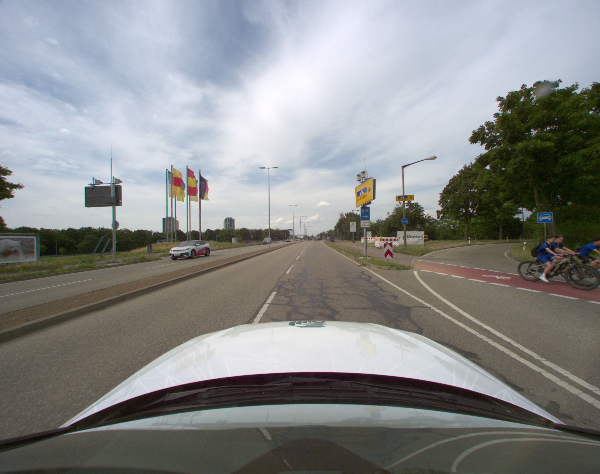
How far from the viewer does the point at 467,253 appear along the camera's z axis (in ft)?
68.9

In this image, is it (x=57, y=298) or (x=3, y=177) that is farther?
(x=3, y=177)

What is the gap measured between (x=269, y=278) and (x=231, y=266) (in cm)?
453

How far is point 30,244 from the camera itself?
1793 inches

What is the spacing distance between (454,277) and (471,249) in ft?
70.5

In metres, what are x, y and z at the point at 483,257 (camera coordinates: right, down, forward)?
(14.13, 1.65, 17.66)

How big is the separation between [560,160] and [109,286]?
23871mm

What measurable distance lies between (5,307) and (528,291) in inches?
539

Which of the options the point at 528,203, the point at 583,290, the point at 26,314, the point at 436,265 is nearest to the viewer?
the point at 26,314

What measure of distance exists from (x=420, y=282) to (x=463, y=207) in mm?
42398

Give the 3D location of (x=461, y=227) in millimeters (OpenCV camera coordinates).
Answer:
(37933, -2048, 54074)

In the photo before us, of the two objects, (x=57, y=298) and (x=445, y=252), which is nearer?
(x=57, y=298)

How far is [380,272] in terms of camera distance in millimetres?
9465

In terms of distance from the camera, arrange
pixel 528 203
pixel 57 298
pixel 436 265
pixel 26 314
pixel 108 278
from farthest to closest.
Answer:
pixel 528 203, pixel 436 265, pixel 108 278, pixel 57 298, pixel 26 314

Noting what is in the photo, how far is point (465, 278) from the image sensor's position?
26.9ft

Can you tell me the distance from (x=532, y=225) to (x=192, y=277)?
31.3 metres

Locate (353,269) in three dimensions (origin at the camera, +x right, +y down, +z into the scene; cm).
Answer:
(223, 152, 1007)

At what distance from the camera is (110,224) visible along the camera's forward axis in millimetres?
16553

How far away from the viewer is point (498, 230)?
61489 millimetres

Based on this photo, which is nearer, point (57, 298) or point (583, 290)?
point (57, 298)

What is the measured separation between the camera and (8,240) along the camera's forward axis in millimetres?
42725

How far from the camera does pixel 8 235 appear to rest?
42773 millimetres

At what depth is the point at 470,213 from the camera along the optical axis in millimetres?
39498
